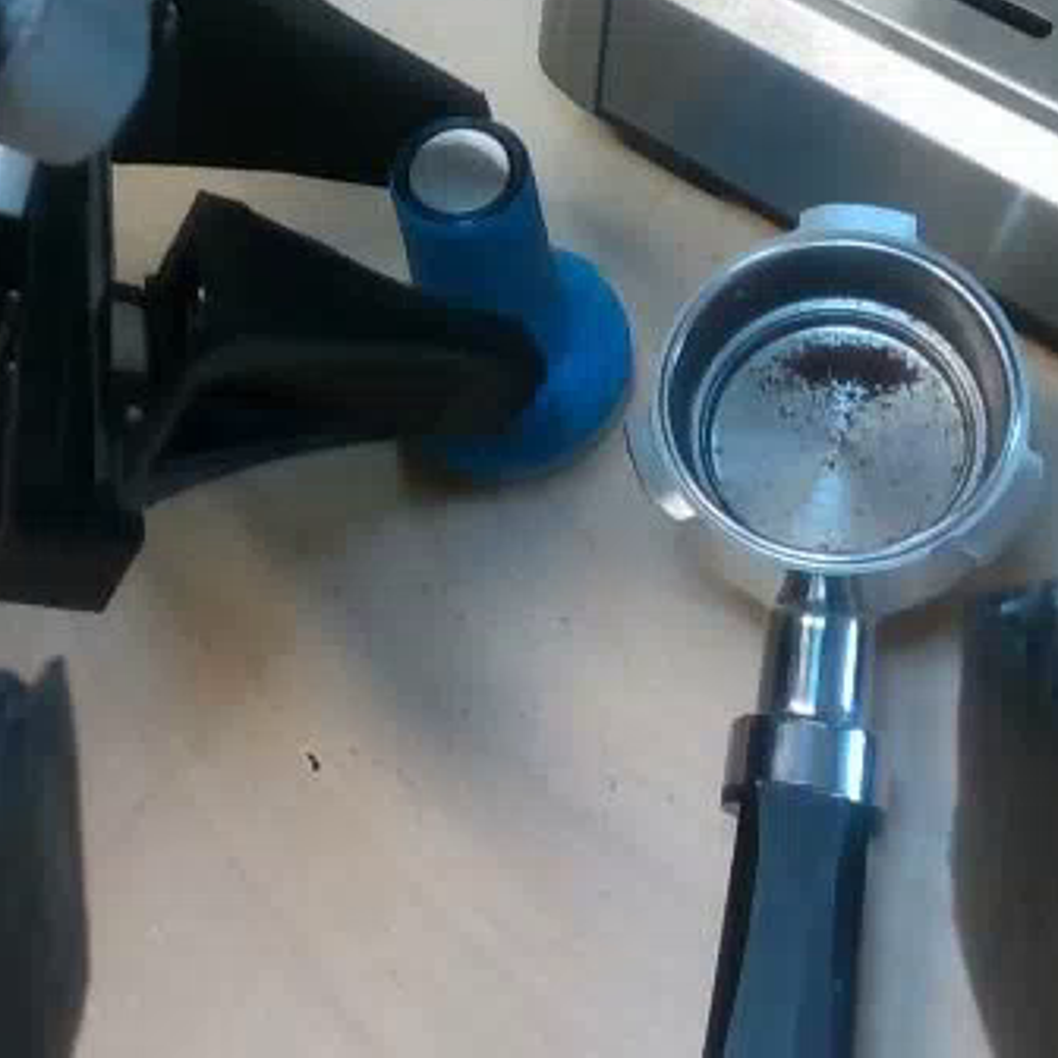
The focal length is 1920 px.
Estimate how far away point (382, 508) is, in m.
0.380
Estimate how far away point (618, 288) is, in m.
0.399
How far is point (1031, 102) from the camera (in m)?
0.340
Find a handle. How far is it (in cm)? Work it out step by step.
Location: (785, 971)
Edges: (725, 917), (856, 930)
Apparent size = sqrt((856 - 725)^2 + (930 - 917)^2) = 132 px
Actual size ≈ 2.0 cm
Depth = focal length * actual size / apparent size = 1920 * 2.0 / 132 = 29.1 cm
